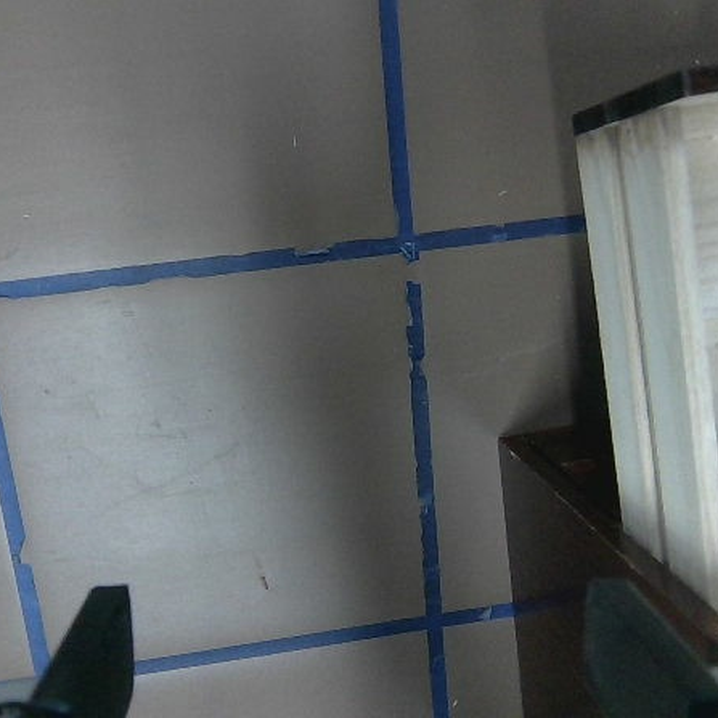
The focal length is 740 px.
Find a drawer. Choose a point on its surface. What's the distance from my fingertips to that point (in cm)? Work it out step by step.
Where the fingertips would meet: at (352, 602), depth ~ 16.0 cm
Drawer: at (693, 349), depth ~ 26.9 cm
Forward = object depth - fingertip depth = 26.9 - 16.0 = 10.9 cm
Right of the fingertips ~ 13.1 cm
Down from the fingertips ~ -5.2 cm
Distance = sqrt(forward**2 + right**2 + down**2) = sqrt(10.9**2 + 13.1**2 + (-5.2)**2) = 17.8 cm
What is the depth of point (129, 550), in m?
0.437
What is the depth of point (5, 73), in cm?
37.7
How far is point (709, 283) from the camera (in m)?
0.314
